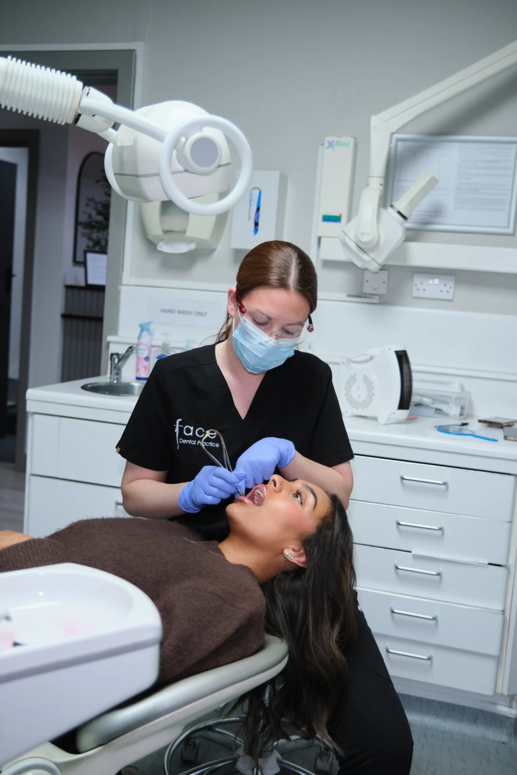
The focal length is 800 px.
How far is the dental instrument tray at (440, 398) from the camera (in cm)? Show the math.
Edge pixels: (411, 397), (469, 397)
True size ≈ 20.2 cm
Apparent size = 469 - 411 = 58 px
Distance from the camera = focal length × true size / apparent size = 800 × 20.2 / 58 = 278.6 cm
